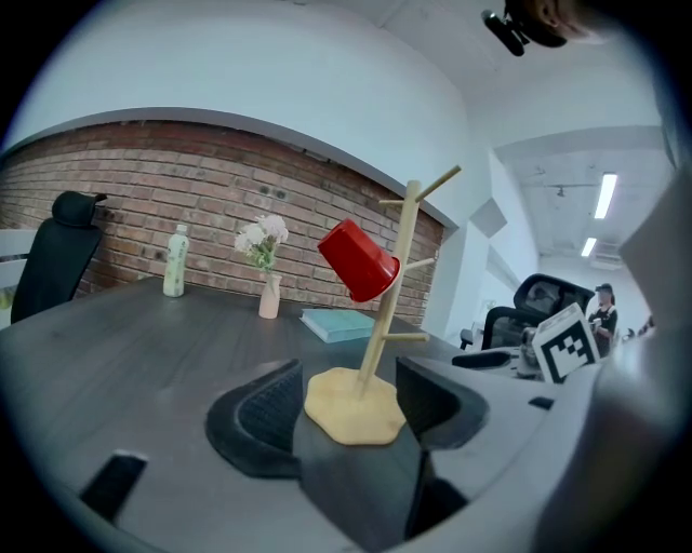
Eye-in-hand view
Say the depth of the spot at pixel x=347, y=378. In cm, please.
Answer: Approximately 26.0 cm.
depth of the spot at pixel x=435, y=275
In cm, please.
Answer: 107.0 cm, roughly.
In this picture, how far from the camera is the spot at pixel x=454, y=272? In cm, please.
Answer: The camera is 94.6 cm from the spot at pixel x=454, y=272.
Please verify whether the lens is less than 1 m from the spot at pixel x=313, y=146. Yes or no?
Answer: yes
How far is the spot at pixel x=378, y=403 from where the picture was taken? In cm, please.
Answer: Depth: 21.0 cm.
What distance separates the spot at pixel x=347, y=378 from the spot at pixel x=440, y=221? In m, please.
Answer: My estimate is 1.096 m.
